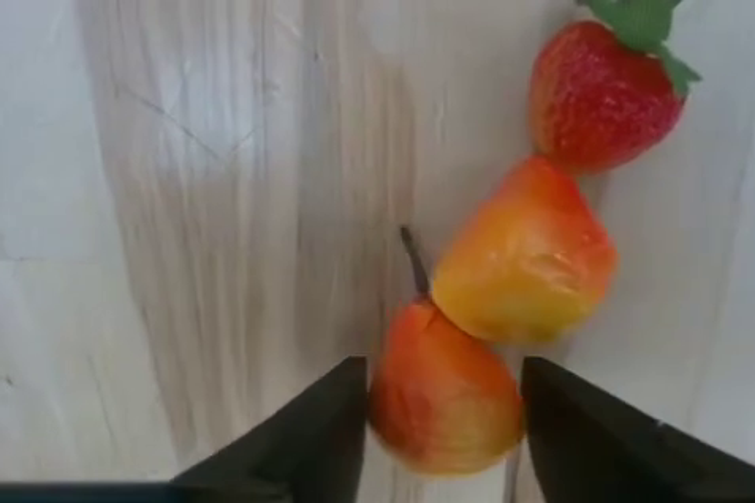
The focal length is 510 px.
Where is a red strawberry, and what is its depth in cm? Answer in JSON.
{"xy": [611, 81], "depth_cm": 8.0}
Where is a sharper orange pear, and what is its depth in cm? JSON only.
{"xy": [523, 276], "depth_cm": 8.3}
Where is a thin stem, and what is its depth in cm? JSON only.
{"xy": [418, 263], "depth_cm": 10.5}
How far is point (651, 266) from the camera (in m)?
0.10
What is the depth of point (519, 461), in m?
0.12
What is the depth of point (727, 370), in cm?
11.1
